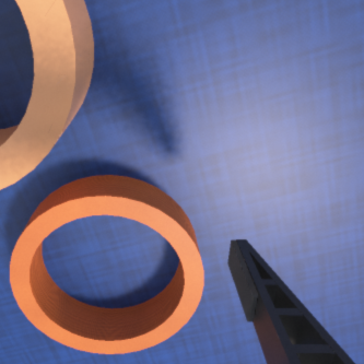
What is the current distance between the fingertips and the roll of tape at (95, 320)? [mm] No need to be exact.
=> 92 mm
